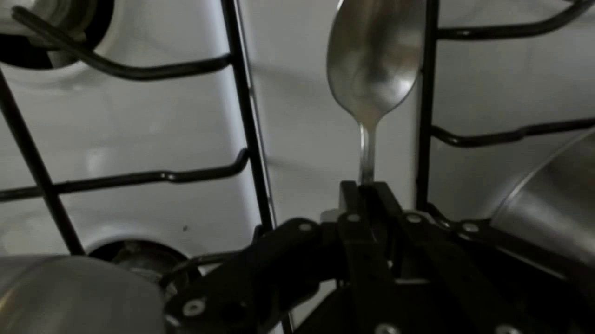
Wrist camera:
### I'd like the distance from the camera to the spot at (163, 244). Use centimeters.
26.4 cm

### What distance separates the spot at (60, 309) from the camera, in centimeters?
13.1 cm

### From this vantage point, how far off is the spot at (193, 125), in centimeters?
22.5 cm

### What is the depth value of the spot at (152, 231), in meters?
0.256 m

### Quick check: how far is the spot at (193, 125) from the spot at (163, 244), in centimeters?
10.2 cm

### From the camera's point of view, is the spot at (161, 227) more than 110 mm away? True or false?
true

